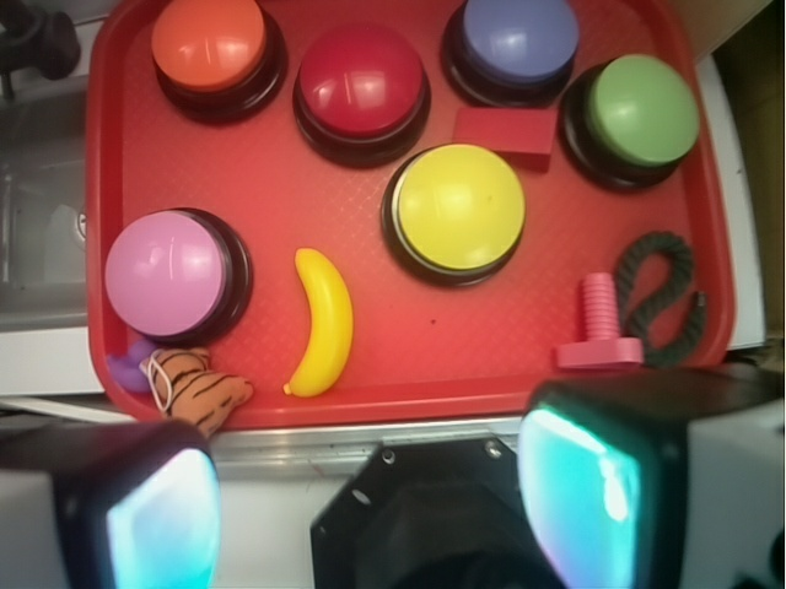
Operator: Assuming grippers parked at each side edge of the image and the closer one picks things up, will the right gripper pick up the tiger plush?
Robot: No.
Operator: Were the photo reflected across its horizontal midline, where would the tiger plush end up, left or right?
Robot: Left.
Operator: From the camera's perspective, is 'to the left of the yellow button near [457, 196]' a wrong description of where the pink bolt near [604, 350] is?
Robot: Yes.
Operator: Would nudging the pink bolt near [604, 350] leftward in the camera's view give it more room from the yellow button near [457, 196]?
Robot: No.
